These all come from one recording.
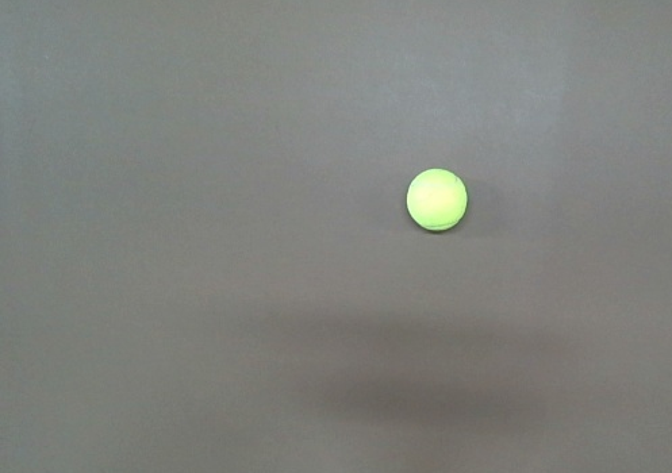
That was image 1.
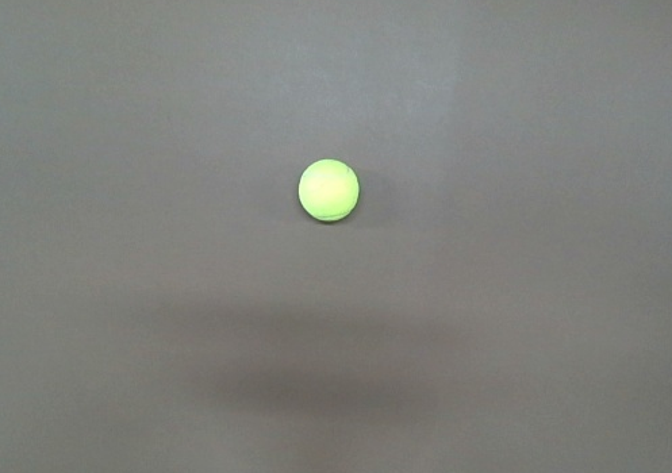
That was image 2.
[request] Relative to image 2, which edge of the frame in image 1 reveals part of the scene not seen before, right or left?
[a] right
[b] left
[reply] [b]
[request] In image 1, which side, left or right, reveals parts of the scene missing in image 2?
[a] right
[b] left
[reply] [b]
